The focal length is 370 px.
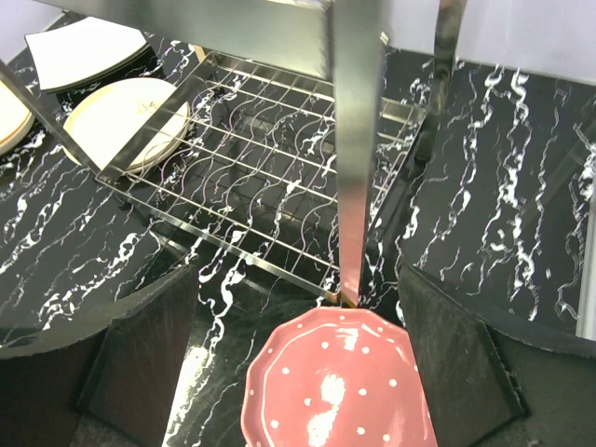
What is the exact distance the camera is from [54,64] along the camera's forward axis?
0.704 metres

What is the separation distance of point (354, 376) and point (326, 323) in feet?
0.196

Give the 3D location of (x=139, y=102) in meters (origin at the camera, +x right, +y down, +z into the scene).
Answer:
(-0.286, -0.219, 0.637)

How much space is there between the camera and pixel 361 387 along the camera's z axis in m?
0.366

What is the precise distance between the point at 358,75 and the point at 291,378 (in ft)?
1.039

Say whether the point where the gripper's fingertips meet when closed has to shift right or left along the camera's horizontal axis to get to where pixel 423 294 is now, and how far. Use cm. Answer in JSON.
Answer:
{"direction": "right", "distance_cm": 4.2}

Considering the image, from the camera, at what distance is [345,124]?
0.172 metres

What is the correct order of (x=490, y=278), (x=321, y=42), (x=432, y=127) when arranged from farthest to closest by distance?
(x=432, y=127), (x=490, y=278), (x=321, y=42)

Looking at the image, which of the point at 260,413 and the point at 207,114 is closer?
the point at 260,413

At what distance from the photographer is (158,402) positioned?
0.109m

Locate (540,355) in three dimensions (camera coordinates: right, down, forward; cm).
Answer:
(4.1, 2.2, 6.2)

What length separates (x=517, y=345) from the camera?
0.069m

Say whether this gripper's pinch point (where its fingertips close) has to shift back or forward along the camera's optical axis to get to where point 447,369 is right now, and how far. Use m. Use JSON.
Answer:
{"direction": "back", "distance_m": 0.048}

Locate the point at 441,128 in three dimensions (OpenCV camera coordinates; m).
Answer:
(0.217, -0.152, 0.561)

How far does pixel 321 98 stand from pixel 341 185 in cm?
44.7

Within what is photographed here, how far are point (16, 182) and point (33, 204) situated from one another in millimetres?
69

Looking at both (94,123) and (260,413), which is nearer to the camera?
(260,413)

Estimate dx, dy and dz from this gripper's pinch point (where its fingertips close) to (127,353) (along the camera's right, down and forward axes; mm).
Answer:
(-41, 12, -60)

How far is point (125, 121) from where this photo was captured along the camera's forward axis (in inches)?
24.38

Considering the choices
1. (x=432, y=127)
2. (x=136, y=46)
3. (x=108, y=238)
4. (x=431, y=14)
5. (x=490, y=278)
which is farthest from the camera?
(x=136, y=46)

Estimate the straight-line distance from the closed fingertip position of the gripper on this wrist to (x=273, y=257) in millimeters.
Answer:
340

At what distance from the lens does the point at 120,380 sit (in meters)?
0.086

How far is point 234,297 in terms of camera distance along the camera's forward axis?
0.466 metres

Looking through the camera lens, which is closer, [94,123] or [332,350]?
[332,350]

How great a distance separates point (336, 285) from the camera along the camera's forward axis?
458mm

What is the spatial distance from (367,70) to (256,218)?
39.0cm

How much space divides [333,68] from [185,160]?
19.01 inches
